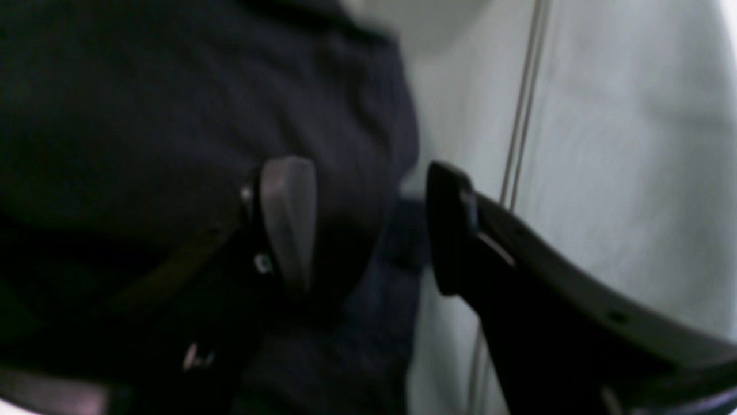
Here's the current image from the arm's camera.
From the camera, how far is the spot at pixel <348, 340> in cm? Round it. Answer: 15cm
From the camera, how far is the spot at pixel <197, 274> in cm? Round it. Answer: 7cm
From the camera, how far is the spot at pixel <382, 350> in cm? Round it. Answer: 15cm
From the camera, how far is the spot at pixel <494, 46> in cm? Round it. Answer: 20cm
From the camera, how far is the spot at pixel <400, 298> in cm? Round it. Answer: 16cm
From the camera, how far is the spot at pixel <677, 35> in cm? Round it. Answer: 21cm
